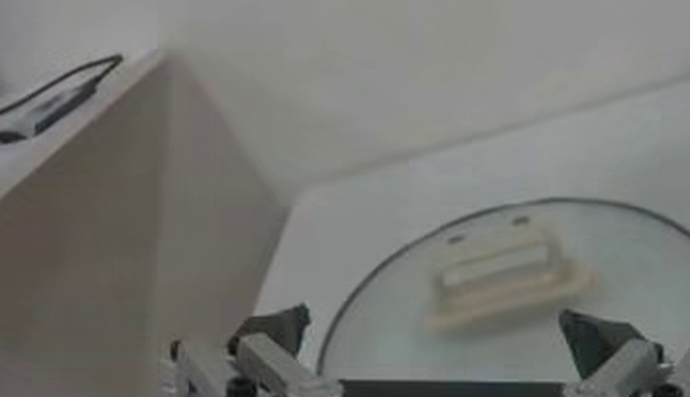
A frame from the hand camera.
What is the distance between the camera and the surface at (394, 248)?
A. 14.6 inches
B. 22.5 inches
B.

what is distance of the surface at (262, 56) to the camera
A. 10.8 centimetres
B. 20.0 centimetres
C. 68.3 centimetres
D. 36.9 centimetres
C.

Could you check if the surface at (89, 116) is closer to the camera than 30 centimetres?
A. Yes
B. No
B.

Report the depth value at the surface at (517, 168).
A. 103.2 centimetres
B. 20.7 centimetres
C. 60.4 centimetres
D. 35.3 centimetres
C.

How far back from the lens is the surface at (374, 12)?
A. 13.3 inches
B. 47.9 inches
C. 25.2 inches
C.

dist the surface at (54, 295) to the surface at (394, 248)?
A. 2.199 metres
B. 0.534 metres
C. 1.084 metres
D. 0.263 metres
B.

